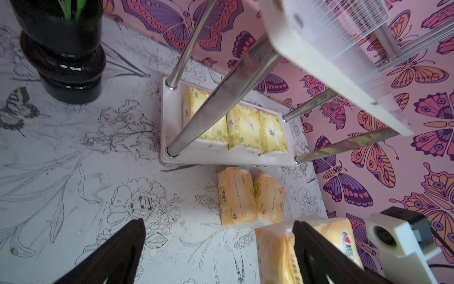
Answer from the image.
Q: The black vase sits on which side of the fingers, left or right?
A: Going by the photo, left.
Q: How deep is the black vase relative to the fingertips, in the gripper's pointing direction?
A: About 7.1 inches along the axis.
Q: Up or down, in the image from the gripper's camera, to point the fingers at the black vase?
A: Up, in its own frame.
